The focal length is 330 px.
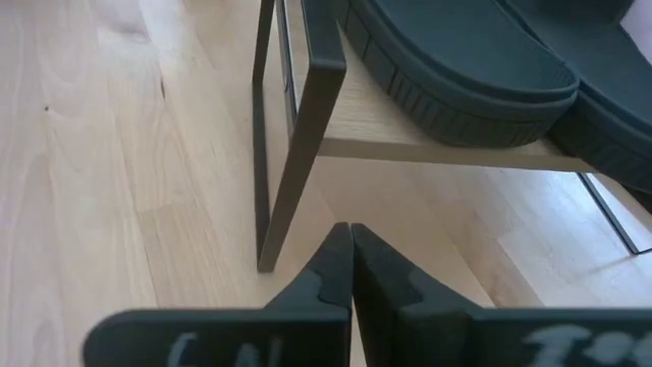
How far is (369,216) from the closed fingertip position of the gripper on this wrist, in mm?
184

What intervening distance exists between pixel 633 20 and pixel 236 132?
29.1 cm

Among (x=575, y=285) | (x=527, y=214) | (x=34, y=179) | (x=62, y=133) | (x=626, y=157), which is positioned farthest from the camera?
(x=527, y=214)

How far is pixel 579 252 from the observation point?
12.98 inches

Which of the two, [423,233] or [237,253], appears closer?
[237,253]

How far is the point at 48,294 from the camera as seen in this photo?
0.651 feet

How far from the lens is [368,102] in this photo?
0.15m

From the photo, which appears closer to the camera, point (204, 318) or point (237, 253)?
point (204, 318)

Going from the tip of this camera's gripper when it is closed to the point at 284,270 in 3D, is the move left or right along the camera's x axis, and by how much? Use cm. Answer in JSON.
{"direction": "left", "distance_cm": 4.0}

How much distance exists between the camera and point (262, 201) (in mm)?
271

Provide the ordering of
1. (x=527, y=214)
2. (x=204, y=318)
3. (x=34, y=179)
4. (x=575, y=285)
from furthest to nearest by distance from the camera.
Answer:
(x=527, y=214) > (x=575, y=285) > (x=34, y=179) > (x=204, y=318)

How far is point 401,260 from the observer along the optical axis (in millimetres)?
76

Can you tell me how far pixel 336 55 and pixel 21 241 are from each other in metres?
0.23

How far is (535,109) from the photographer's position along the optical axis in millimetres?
134

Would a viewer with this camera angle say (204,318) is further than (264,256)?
No

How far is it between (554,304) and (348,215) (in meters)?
0.20

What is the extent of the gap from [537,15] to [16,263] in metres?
0.34

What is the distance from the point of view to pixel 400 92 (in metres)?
0.14

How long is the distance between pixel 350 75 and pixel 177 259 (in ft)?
0.56

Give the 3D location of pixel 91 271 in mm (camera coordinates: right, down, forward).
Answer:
(-150, 56, 211)

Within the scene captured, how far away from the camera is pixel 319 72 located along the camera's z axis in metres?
0.12

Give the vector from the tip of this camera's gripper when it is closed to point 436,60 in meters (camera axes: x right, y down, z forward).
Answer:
(0.032, -0.066, 0.017)

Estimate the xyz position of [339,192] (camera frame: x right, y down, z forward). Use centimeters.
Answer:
(1.3, 0.6, 29.7)

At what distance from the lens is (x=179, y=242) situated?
23.6 centimetres

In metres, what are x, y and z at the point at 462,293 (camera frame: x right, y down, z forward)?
(0.112, 0.088, 0.271)

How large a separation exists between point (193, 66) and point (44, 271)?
0.22 meters

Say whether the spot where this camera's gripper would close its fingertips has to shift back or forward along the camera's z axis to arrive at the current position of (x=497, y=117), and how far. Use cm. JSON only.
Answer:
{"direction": "forward", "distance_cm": 2.3}
